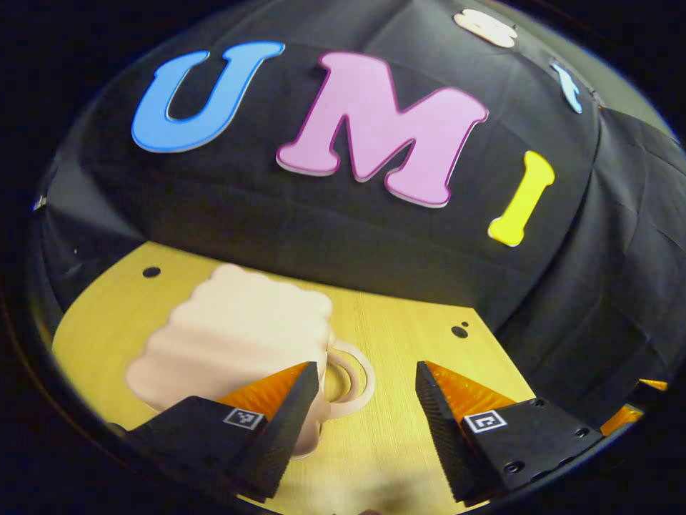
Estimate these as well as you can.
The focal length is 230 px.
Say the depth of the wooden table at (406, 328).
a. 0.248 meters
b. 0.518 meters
b
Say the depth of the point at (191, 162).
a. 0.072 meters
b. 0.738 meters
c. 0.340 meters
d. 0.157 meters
c
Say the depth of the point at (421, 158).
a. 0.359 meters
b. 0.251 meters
a
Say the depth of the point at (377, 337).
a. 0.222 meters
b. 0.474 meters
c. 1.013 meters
b
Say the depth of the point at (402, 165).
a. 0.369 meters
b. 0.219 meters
a
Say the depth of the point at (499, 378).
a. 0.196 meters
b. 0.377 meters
b
